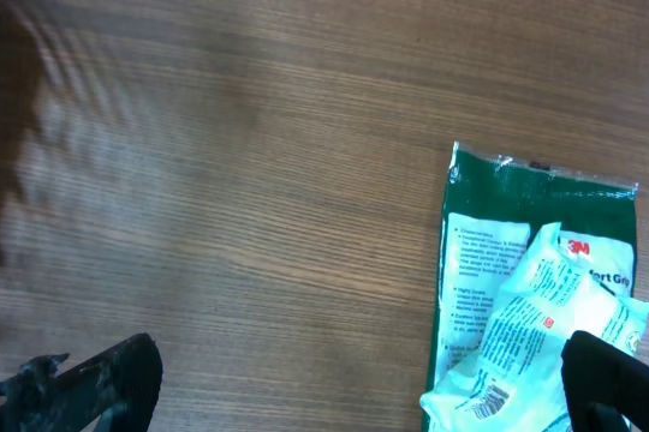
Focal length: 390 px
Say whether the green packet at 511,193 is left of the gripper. No.
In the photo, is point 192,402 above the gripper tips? No.
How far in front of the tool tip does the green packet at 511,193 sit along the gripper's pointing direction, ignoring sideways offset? Around 15.8 cm.
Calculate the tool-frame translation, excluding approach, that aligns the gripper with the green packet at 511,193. Right by 9.3 cm, down by 2.3 cm.
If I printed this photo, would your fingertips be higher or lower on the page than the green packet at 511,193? Lower.
